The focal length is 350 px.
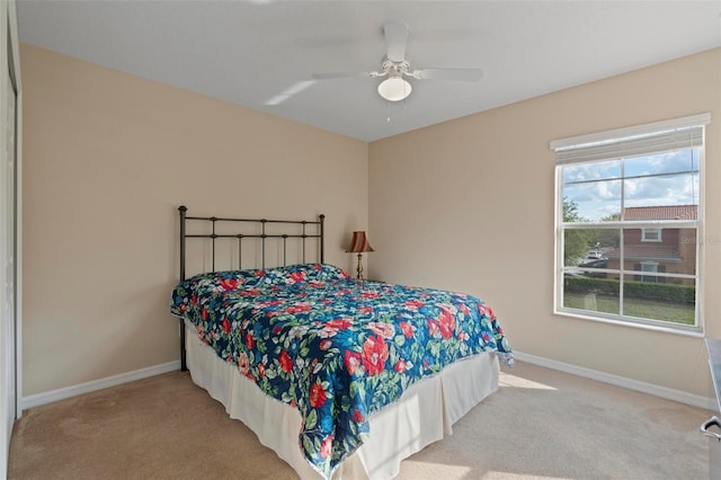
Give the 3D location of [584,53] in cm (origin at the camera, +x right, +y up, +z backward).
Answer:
(161, 135, -256)

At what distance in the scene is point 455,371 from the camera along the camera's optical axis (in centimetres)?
235

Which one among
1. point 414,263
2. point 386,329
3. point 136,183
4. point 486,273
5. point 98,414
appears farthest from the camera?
point 414,263

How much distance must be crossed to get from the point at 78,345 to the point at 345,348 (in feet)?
7.63

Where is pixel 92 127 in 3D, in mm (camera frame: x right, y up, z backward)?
(-2080, 871, -2756)

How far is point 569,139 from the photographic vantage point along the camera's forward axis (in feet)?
10.3

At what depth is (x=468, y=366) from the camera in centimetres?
247

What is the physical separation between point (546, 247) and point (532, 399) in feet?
4.50

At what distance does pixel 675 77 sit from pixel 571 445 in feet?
8.91

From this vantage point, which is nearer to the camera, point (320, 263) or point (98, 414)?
point (98, 414)

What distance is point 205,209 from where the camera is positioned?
3355mm

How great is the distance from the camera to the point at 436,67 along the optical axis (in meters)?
2.73

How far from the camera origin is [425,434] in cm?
205

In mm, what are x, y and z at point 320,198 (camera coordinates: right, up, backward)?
(-489, 503, -4336)

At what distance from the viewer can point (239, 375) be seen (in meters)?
2.27

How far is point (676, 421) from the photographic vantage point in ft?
7.61

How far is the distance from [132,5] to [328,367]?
232 centimetres

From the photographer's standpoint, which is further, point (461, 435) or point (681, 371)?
point (681, 371)

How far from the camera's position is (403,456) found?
6.24 ft

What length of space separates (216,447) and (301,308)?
3.00ft

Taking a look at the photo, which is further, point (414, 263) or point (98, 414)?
point (414, 263)

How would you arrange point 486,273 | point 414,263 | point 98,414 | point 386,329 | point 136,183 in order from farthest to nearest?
point 414,263, point 486,273, point 136,183, point 98,414, point 386,329

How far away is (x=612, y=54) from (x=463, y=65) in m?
1.04
